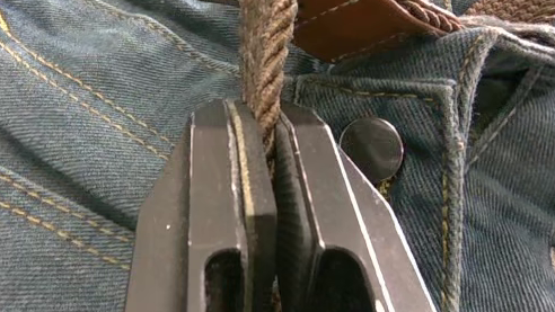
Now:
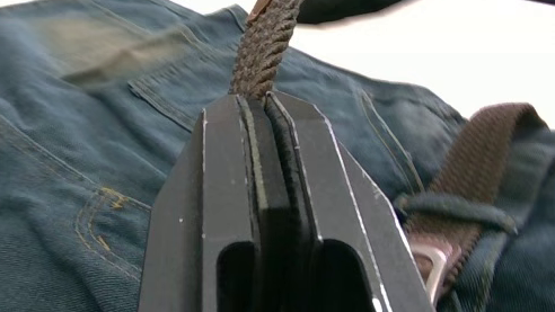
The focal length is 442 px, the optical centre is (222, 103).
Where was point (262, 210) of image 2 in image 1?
on the gripper
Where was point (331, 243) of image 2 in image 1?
on the gripper
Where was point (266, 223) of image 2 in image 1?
on the gripper
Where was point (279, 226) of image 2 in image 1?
on the gripper
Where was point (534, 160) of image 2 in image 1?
out of view
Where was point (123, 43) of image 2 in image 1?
out of view
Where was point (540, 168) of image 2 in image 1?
out of view
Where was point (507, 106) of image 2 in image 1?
out of view
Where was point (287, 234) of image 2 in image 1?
on the gripper
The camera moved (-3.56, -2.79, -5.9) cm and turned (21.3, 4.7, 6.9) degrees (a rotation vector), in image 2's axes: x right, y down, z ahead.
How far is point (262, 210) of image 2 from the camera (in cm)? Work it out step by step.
Same point in image 1: it moves with the camera, so can't triangulate
Estimated depth ≈ 6.0 cm
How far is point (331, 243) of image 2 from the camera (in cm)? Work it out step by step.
Same point in image 1: it moves with the camera, so can't triangulate
Estimated depth ≈ 5.6 cm
